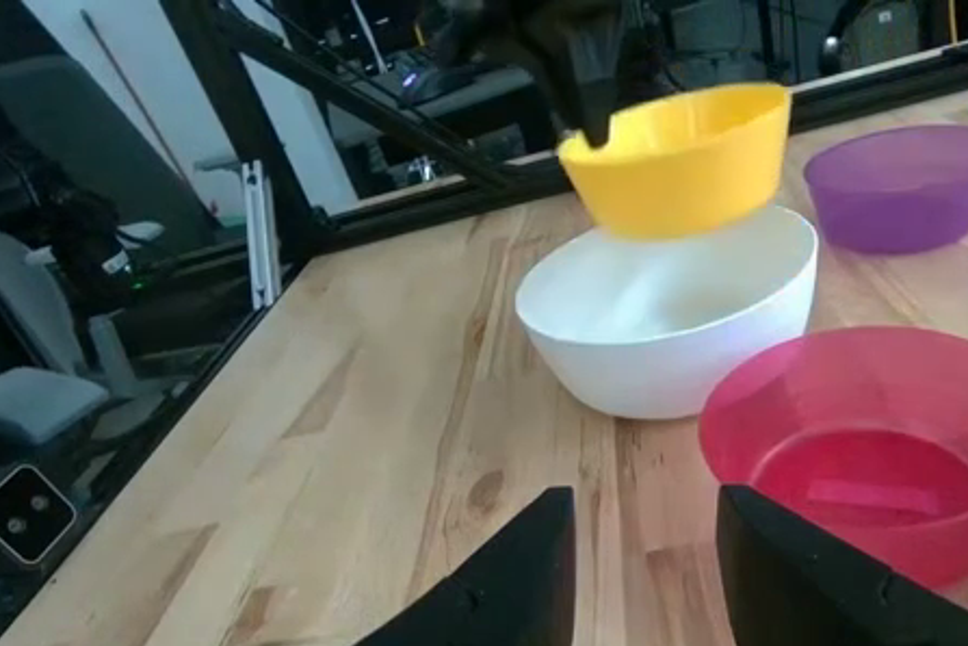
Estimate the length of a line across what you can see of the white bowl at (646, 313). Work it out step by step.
True size ~ 13.2 cm
Opposite edges: (531, 337), (810, 300)
Size in the image = sqrt((810 - 531)**2 + (337 - 300)**2) = 281 px
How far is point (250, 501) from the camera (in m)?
0.385
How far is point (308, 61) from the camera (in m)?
0.648
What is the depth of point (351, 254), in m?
0.721
